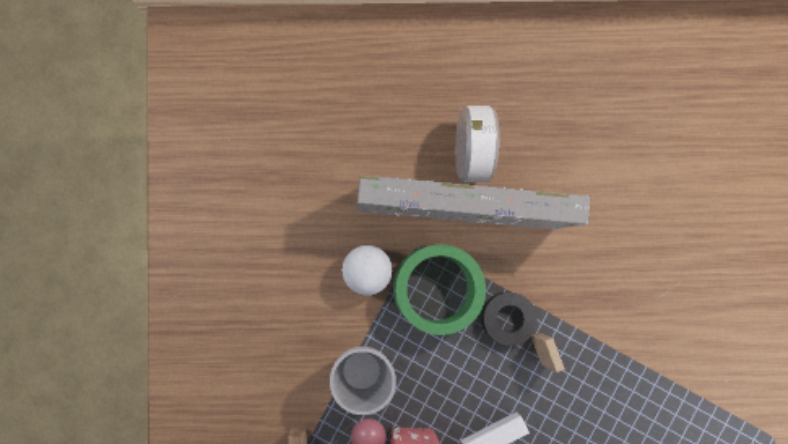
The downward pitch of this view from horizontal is 85°.
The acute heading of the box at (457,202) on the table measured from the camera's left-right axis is 5°.
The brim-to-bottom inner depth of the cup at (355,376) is 0.072 m.
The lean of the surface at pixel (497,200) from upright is 90°.
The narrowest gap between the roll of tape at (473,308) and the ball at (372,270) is 0.006 m.
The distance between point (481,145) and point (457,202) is 0.076 m.
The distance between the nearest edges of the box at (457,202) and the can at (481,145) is 0.012 m.
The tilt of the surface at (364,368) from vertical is 90°.
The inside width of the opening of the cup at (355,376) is 0.063 m.
